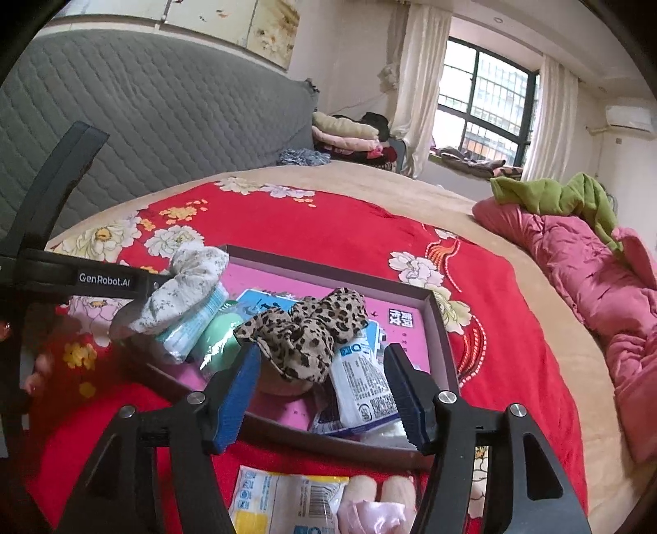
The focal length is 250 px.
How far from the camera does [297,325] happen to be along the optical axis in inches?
5.79

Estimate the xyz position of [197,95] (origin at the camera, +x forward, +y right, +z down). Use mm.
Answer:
(623, -439, -645)

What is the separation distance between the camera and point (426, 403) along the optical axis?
0.074 metres

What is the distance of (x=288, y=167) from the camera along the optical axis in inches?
43.55

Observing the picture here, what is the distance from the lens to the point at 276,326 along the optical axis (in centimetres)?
15.0

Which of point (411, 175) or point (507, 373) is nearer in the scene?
point (507, 373)

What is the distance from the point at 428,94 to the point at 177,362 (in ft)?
9.273

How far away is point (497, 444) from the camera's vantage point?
5.7cm

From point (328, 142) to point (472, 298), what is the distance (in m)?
1.679

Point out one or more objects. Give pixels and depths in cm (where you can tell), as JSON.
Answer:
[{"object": "shallow pink-lined box", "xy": [416, 337], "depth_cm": 27.4}, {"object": "green cloth", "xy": [554, 197]}, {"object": "pink quilt", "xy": [596, 296]}, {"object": "yellow-white packet", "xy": [283, 501]}, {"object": "green sponge", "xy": [218, 333], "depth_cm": 18.6}, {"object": "white floral scrunchie", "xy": [185, 284], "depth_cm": 15.7}]

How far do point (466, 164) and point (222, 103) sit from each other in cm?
253.5

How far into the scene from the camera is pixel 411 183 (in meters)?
1.313

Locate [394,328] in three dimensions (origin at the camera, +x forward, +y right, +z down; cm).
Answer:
(28.6, 8.2, 5.4)

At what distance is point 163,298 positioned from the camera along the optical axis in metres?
0.144

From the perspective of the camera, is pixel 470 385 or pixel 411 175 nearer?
pixel 470 385

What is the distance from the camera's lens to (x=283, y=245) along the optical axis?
418 millimetres

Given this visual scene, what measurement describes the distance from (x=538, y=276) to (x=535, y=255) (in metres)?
0.168

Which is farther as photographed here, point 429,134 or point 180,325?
point 429,134
